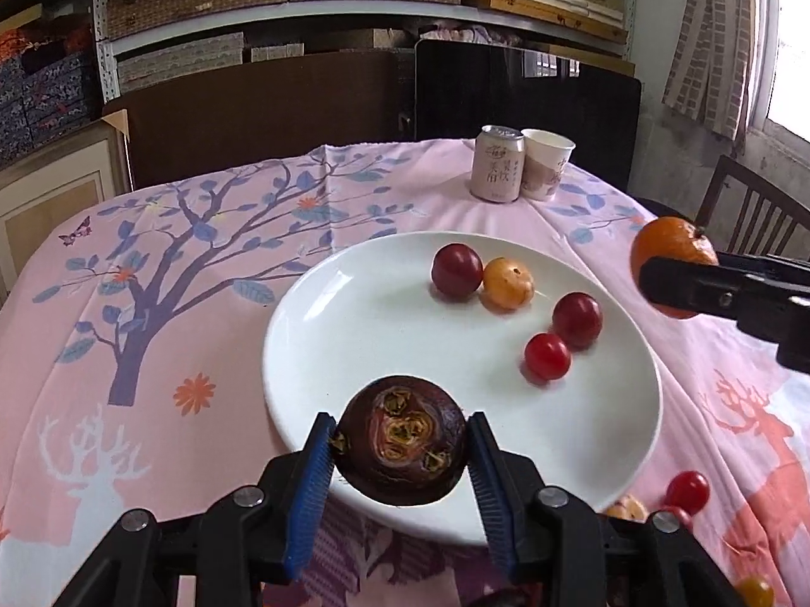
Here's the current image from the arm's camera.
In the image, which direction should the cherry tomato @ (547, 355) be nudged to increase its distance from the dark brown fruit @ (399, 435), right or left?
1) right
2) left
1) right
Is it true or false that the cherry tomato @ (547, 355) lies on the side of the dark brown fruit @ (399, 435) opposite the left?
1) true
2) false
1) true
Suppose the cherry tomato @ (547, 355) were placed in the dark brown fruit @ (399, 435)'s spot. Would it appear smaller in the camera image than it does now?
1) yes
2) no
2) no
